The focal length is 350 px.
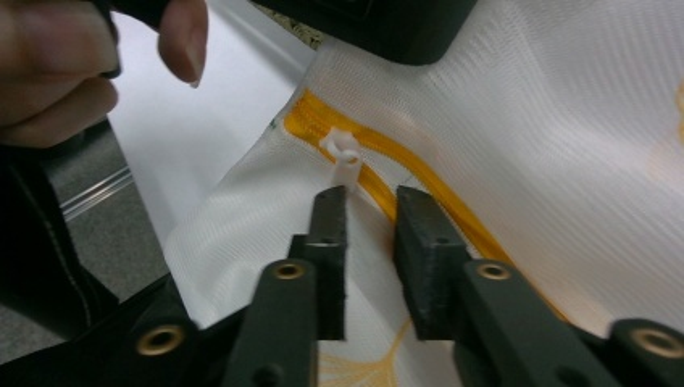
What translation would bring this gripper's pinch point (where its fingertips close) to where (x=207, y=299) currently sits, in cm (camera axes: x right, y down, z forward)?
(-5.8, 3.2, 1.6)

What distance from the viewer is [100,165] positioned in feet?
4.058

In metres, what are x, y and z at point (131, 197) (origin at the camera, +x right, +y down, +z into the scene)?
(-0.667, 0.014, 1.109)

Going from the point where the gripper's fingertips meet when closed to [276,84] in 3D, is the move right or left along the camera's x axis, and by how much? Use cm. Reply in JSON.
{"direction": "left", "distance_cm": 4.7}

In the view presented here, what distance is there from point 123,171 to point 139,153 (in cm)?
118.2

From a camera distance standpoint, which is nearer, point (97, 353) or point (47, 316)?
point (97, 353)

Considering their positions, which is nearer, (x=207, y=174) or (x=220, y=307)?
(x=220, y=307)

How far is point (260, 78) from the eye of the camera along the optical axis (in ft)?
0.700

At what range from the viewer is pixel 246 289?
12.0cm

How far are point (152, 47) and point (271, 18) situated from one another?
0.097 metres

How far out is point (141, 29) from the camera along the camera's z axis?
289mm

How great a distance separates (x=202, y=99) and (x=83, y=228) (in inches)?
44.20

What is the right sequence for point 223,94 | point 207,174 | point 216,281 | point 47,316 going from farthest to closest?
point 47,316 → point 223,94 → point 207,174 → point 216,281

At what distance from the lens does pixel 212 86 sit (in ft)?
0.717

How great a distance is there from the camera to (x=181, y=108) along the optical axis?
0.211m

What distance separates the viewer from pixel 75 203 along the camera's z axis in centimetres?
114.0

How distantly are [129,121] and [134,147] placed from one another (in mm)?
27

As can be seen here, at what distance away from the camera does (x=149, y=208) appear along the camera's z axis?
0.168 meters

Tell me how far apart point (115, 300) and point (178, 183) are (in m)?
0.293

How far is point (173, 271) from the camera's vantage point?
0.144m

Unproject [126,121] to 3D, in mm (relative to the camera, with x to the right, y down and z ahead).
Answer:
(-133, -44, 215)

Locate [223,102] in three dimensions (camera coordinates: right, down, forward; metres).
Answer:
(-0.070, -0.054, 0.206)

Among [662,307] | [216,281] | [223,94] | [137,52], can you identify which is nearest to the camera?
[662,307]

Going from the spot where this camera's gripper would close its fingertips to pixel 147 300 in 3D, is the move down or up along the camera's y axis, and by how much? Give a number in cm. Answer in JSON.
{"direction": "down", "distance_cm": 9.3}

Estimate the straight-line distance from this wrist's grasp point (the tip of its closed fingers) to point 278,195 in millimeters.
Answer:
56

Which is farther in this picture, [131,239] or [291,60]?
[131,239]

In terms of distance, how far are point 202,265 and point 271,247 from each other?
32mm
